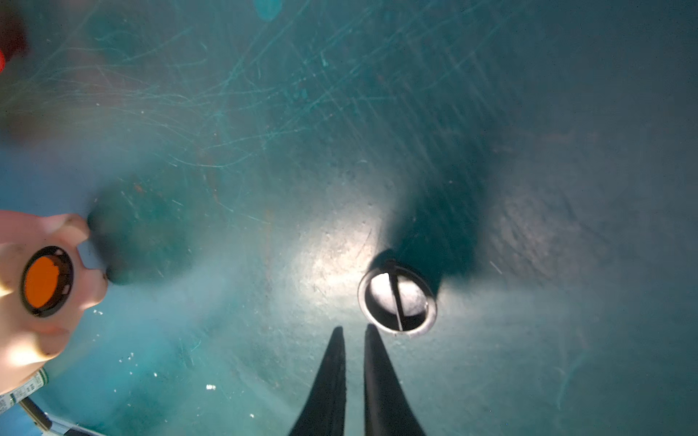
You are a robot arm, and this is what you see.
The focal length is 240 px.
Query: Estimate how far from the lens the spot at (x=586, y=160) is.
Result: around 8.0 cm
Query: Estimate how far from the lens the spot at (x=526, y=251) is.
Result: around 9.4 cm
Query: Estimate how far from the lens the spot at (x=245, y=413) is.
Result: around 20.0 cm
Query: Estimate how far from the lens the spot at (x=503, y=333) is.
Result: around 10.6 cm
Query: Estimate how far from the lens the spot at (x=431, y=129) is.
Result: around 9.3 cm
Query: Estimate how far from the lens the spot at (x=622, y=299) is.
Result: around 8.7 cm
